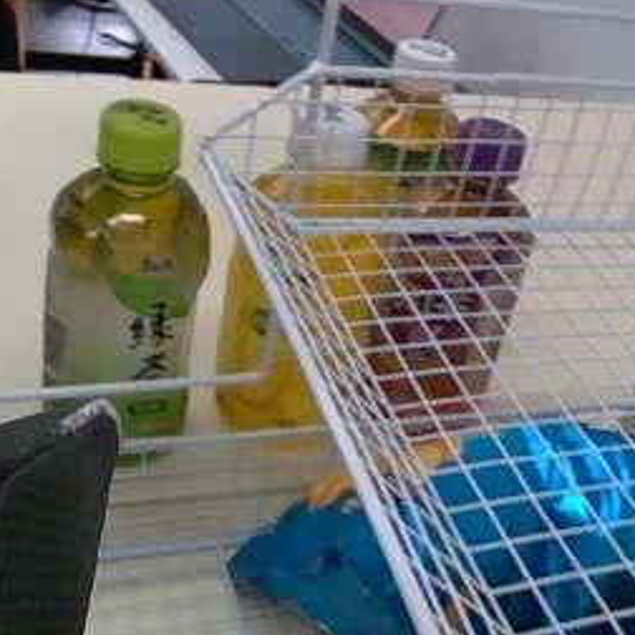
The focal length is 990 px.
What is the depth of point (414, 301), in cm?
40.9
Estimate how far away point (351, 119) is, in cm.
38.5
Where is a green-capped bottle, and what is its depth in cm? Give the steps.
Position in the image: (129, 260)
Edges: (122, 382), (135, 103)
Size in pixels = √((135 − 122)² + (382 − 103)²) = 279 px
Real size ≈ 10.6 cm
Distance from the camera = focal length × real size ÷ size in pixels = 990 × 10.6 ÷ 279 = 37.6 cm
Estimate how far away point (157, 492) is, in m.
0.397
